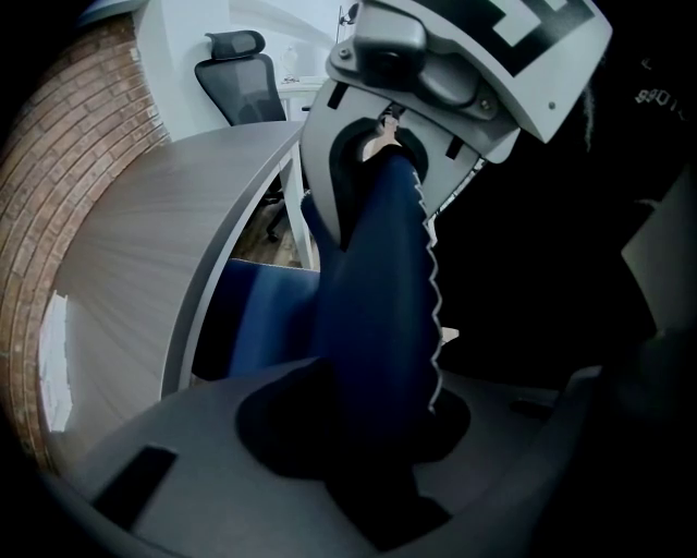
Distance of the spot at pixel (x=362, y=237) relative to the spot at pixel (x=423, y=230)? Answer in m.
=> 0.044 m.
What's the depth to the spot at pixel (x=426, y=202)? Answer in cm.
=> 8.9 cm.
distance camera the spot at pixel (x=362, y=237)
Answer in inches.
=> 4.5 in.
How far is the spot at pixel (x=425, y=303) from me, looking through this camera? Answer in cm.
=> 6.7 cm.
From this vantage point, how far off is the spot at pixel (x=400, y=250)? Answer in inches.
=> 3.3 in.
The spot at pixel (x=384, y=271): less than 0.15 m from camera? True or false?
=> True.
